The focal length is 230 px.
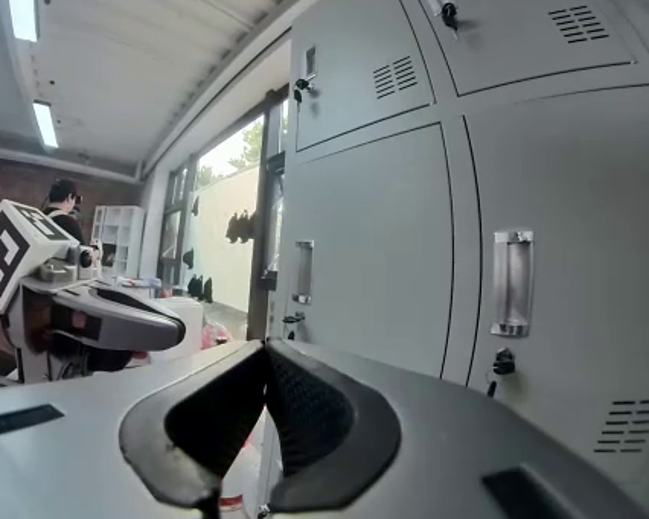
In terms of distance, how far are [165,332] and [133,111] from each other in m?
3.195

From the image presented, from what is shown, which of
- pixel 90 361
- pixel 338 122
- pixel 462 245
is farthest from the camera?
pixel 338 122

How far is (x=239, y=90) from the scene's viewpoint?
149.2 centimetres

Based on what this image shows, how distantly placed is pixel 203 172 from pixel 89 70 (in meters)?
1.694

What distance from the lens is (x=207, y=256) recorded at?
83.05 inches

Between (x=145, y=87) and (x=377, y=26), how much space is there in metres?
2.545

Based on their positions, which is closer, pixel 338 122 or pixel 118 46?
pixel 338 122

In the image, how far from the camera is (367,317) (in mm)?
327

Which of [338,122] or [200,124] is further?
[200,124]

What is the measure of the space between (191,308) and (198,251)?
1096 millimetres

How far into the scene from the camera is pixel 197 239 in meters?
2.278

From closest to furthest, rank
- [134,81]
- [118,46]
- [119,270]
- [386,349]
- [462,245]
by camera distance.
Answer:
[462,245], [386,349], [118,46], [134,81], [119,270]

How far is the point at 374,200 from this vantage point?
32.9cm

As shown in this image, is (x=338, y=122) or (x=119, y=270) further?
(x=119, y=270)

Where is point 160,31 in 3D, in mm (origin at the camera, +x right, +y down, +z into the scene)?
(-1130, -1725, 935)

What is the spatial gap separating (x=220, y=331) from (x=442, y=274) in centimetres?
167.3

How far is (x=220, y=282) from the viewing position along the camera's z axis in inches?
77.24

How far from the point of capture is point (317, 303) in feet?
1.240

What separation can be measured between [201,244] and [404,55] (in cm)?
239.5

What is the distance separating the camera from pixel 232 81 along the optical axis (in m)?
1.464

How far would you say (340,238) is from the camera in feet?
1.180

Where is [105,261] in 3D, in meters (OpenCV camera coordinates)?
(-3.461, 0.146, 2.689)

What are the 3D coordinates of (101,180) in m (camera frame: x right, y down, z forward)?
(-3.819, -1.302, 2.660)
